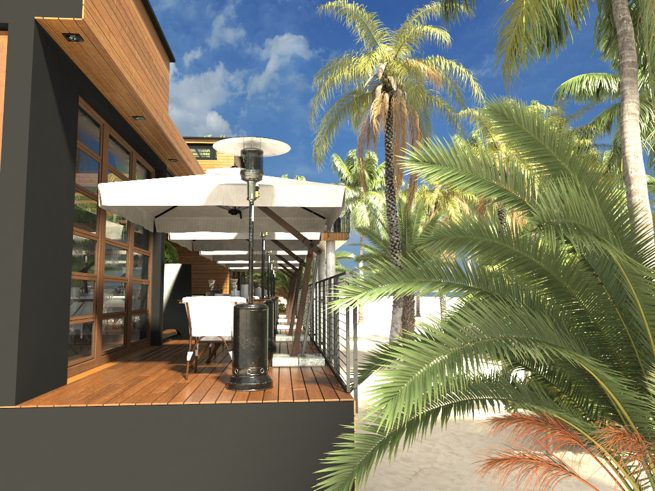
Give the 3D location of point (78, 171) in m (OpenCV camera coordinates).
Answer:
(-2.57, -0.65, 5.85)

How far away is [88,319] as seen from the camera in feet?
20.2

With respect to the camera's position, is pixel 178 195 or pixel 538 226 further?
pixel 178 195

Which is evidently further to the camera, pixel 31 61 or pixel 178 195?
pixel 178 195

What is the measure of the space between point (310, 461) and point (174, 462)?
1013 millimetres

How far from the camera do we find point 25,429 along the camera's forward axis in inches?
163

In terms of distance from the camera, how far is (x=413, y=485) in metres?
7.77

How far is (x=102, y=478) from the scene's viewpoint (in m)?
4.16

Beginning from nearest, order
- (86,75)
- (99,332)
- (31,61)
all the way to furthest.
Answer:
1. (31,61)
2. (86,75)
3. (99,332)

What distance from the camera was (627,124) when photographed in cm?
1093

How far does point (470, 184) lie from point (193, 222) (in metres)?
4.79

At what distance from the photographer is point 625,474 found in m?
4.01

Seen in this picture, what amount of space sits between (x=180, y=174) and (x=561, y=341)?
8.03 meters

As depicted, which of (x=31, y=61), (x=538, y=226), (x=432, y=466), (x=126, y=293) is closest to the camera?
(x=538, y=226)

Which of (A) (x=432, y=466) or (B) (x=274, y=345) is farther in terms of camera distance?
(A) (x=432, y=466)

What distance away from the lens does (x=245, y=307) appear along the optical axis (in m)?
4.85

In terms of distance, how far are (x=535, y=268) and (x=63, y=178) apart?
14.0ft

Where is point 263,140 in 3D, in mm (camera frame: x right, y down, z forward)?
(-572, -834, 5045)

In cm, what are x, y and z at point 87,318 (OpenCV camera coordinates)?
(-259, 90, 611)

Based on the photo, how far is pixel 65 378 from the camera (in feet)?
16.8

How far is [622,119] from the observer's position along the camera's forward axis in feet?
36.2

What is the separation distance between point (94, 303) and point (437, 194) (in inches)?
987

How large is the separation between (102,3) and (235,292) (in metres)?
3.46
